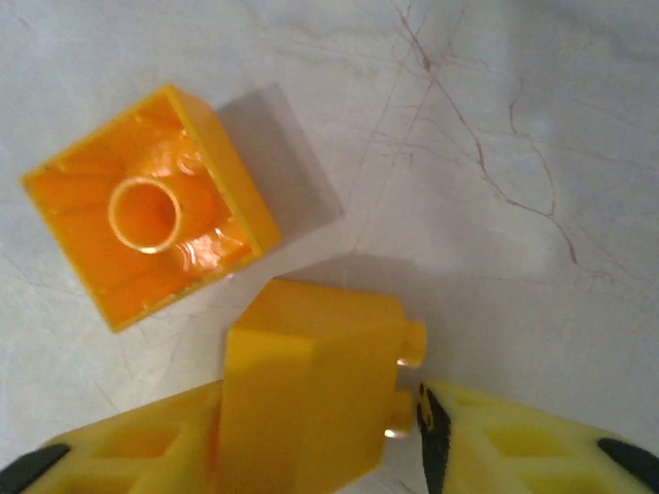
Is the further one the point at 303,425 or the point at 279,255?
the point at 279,255

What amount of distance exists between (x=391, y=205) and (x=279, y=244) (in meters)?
0.026

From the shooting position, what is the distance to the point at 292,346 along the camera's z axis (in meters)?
0.063

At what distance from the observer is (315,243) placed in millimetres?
88

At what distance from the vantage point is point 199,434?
0.067m

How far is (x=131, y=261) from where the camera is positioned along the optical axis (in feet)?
0.254

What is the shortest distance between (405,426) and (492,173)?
57 millimetres

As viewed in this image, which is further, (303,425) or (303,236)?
(303,236)

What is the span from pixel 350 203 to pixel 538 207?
0.039 meters

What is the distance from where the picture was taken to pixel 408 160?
3.32 inches

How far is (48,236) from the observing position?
0.307 feet

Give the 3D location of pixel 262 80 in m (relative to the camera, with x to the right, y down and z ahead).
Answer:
(-0.013, -0.035, 0.084)

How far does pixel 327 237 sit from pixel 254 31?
4.5 cm

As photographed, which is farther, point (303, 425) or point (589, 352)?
point (589, 352)

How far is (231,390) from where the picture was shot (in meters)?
0.065

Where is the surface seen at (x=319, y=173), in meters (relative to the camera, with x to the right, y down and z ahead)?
(-0.001, -0.016, 0.086)

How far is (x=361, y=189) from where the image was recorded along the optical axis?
0.086 m
